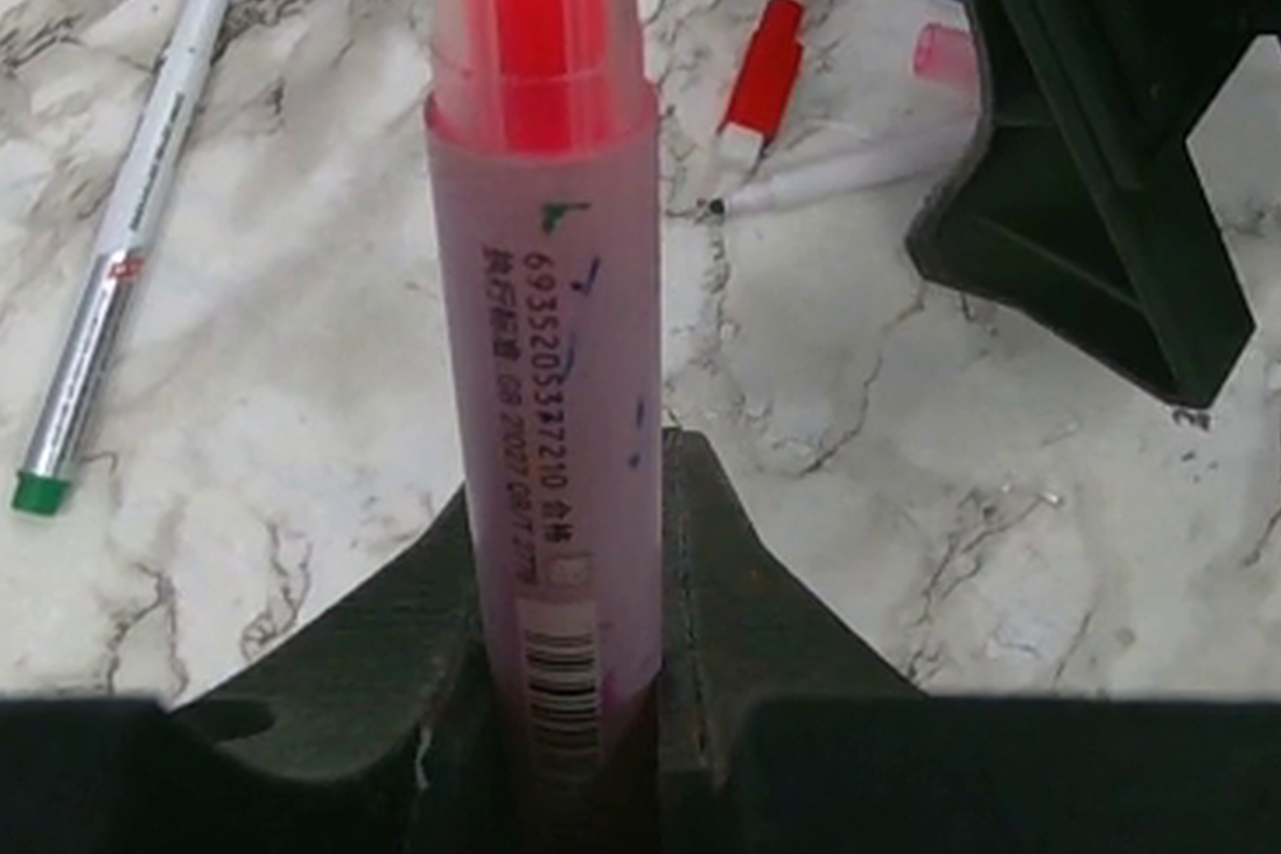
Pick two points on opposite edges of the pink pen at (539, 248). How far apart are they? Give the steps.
Physical span ≈ 1.0 cm
Edges: (443, 253), (657, 243)
Span in pixels = √((657 − 443)² + (253 − 243)²) = 214 px
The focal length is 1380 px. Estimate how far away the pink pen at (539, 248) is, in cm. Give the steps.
Distance from the camera = focal length × physical span ÷ span in pixels = 1380 × 1.0 ÷ 214 = 6.4 cm
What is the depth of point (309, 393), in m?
0.290
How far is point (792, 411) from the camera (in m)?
0.306
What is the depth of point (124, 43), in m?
0.297
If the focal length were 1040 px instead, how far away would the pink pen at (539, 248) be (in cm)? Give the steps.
Distance from the camera = focal length × physical span ÷ span in pixels = 1040 × 1.0 ÷ 214 = 4.9 cm
